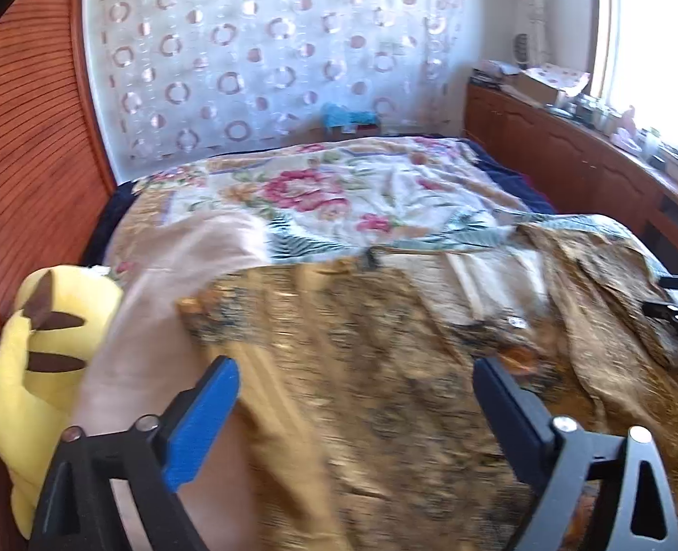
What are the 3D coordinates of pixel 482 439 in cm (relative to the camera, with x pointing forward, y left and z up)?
(15.3, -8.7, -10.1)

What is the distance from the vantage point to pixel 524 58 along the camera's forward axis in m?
1.44

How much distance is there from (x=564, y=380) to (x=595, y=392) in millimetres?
30

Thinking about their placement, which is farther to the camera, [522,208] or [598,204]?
[598,204]

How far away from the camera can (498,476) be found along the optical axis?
134 millimetres

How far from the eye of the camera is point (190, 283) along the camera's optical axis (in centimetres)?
21.8

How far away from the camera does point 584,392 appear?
0.16 meters

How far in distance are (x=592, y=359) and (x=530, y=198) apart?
3.105 feet

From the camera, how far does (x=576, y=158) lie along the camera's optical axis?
111.1 cm

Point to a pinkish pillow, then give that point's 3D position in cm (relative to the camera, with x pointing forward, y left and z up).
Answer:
[163,303], at (20.8, 13.6, -2.1)

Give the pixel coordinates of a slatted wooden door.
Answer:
[24, 118]

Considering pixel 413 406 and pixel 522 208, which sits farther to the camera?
pixel 522 208

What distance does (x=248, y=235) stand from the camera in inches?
9.66

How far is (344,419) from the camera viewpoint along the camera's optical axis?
164 mm

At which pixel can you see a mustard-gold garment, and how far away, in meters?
(387, 342), 0.209 meters

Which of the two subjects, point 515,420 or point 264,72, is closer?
point 515,420

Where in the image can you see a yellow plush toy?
(30, 357)

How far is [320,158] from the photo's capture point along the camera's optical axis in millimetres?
1061

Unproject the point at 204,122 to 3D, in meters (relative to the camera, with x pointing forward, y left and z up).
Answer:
(1.546, 0.817, 0.911)

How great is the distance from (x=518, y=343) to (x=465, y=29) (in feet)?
7.28

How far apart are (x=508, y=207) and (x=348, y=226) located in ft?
1.77
